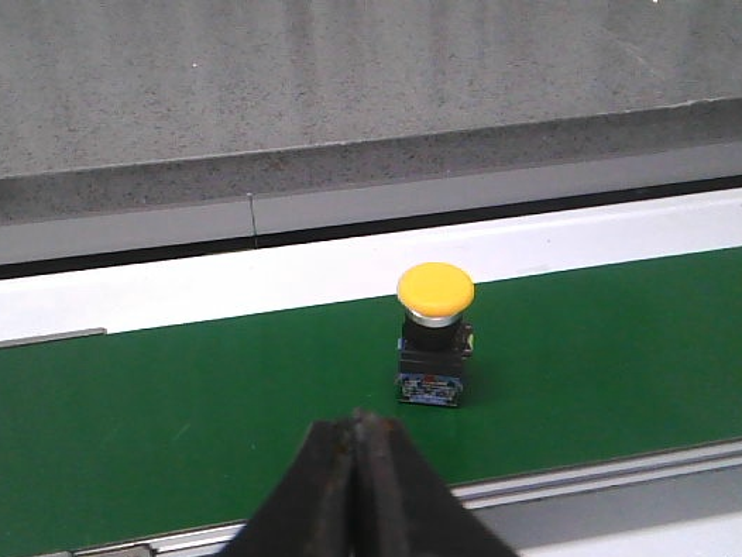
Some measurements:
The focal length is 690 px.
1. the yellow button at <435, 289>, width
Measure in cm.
roughly 3.6 centimetres
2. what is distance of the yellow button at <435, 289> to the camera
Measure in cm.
roughly 33.4 centimetres
